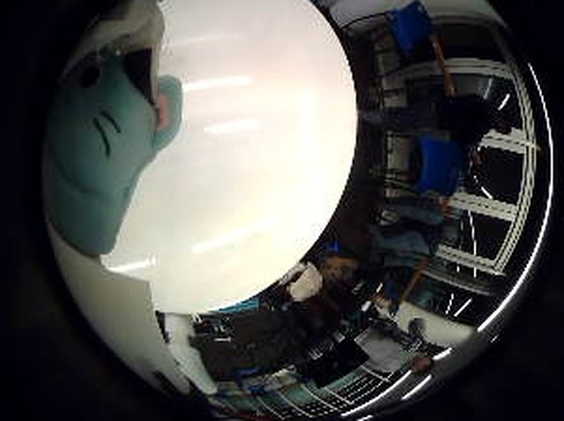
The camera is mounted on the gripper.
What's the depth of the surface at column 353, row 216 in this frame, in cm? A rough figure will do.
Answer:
178 cm, roughly.
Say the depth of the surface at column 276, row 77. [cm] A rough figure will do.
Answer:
21 cm from the camera.
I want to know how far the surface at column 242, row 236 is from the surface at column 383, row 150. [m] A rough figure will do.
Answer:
About 2.30 m, straight-line.
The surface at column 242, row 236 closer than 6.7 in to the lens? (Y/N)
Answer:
N
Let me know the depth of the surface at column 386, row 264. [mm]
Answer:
About 1145 mm from the camera.
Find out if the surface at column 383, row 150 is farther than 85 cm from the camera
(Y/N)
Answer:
Y
